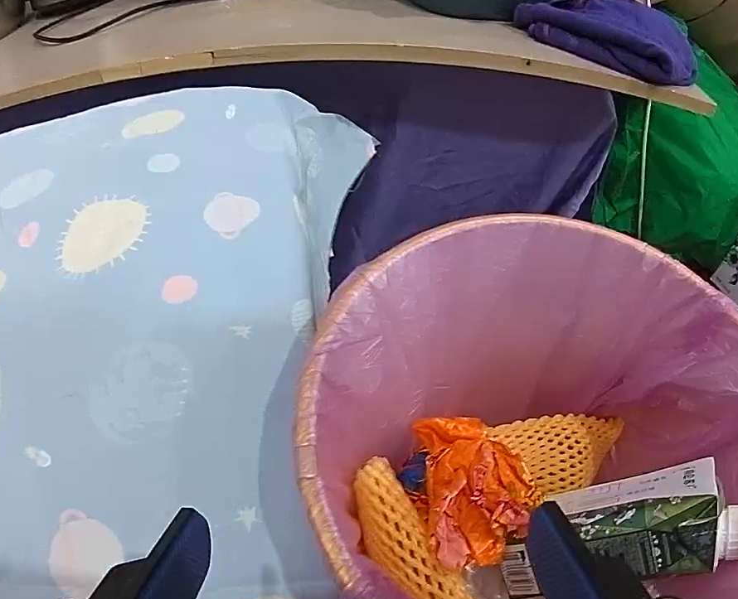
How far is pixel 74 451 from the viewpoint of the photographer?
0.630 feet

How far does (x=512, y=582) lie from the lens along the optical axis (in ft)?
0.765

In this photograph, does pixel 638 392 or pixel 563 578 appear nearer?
pixel 563 578

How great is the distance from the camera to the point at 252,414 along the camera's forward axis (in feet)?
0.699

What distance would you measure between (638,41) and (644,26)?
95 mm

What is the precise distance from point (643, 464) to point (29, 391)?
37.1 cm

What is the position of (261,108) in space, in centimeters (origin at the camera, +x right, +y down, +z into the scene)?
(-8.6, -15.9, 39.2)

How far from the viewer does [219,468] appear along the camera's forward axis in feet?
0.639

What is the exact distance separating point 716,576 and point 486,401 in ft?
0.584

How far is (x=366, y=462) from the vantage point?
0.222 metres

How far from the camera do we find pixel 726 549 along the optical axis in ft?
0.584

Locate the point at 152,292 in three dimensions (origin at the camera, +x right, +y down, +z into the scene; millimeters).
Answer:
(-115, -6, 255)

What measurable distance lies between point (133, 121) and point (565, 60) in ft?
1.270

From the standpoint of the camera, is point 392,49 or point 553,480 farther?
point 392,49

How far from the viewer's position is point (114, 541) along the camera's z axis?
0.168 metres

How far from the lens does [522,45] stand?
44.1cm

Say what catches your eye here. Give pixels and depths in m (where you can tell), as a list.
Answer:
- purple towel [613,32]: 0.404 m
- orange foam net [413,571]
- crumpled orange wrapper [471,488]: 0.202 m
- pink liner [530,330]: 0.295 m
- dark green milk carton [647,522]: 0.193 m

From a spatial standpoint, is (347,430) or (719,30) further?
(719,30)
